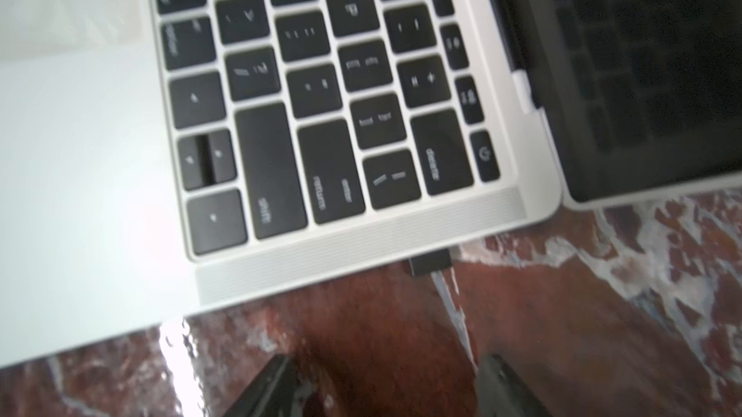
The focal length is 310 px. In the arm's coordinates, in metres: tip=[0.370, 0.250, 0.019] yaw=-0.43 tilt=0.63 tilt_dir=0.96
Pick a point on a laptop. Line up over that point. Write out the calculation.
Laptop: pixel (254, 112)
Spot straight below the gripper: (383, 362)
Gap right in the image ≈ -0.044 m
Gap up in the image ≈ 0.075 m
Image right, in the arm's axes = (cos(yaw), sin(yaw)) = (cos(-0.43), sin(-0.43)) = (0.909, -0.417)
Image up, in the arm's axes = (-sin(yaw), cos(yaw)) = (0.417, 0.909)
Move = gap right × image right + gap up × image up = -0.044 × (0.909, -0.417) + 0.075 × (0.417, 0.909) = (-0.009, 0.087) m
Target = tip + move = (0.370, 0.250) + (-0.009, 0.087) = (0.361, 0.337) m
Length of the move = √((-0.009)² + 0.087²) = 0.087 m
Lined up before the move (within 0.02 m)? 0.087 ≥ 0.02, so no
